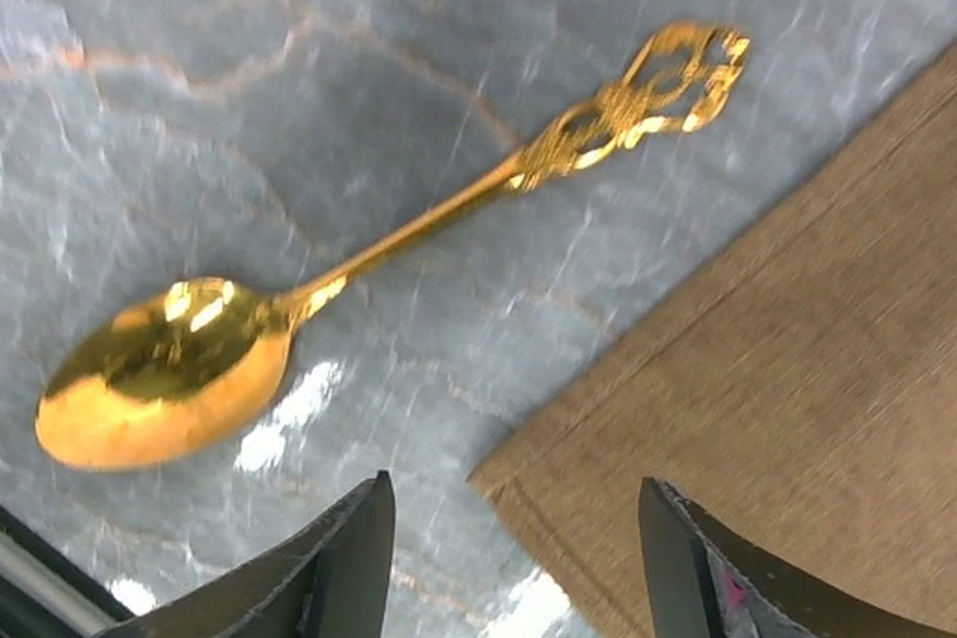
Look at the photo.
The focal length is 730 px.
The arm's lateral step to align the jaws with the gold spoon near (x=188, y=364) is 8 cm to the left.
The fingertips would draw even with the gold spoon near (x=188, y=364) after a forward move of 4 cm.
